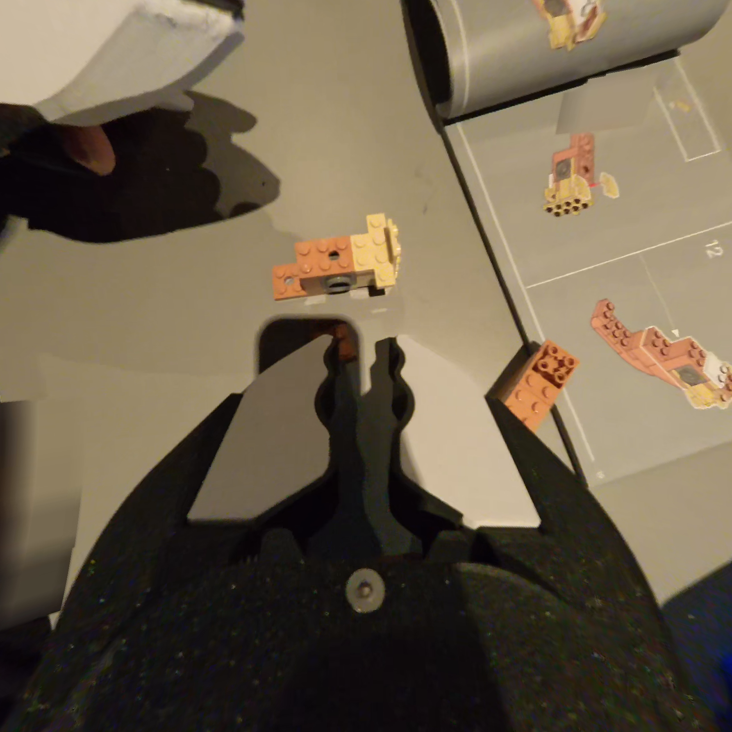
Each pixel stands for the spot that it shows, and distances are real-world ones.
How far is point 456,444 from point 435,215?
128 millimetres

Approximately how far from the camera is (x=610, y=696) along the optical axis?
41 mm

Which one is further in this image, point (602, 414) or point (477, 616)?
point (602, 414)

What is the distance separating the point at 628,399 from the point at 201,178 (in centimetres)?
23.2

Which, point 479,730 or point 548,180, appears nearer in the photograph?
point 479,730

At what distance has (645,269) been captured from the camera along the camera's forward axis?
0.510 ft

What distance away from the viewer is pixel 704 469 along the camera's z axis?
0.487 ft

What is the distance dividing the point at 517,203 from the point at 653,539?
164 millimetres

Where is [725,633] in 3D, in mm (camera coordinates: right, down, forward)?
(150, 112, 141)

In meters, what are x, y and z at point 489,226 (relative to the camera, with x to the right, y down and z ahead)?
(0.059, -0.068, 0.159)

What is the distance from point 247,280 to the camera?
0.16 meters

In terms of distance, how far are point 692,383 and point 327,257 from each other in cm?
17.2

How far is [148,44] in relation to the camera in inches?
2.97

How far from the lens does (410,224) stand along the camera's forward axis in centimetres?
16.4

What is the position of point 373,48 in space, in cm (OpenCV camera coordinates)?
(0.4, -17.1, 17.6)

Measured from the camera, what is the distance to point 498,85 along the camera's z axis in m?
0.15

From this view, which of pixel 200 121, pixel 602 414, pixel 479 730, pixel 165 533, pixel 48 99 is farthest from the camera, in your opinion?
pixel 200 121

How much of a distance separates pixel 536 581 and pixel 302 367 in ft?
0.26

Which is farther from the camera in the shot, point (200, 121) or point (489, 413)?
point (200, 121)

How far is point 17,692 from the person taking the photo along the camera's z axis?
0.456ft

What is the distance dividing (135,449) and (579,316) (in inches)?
8.46

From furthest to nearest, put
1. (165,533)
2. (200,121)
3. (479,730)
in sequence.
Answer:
(200,121)
(165,533)
(479,730)

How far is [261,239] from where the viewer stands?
0.538ft
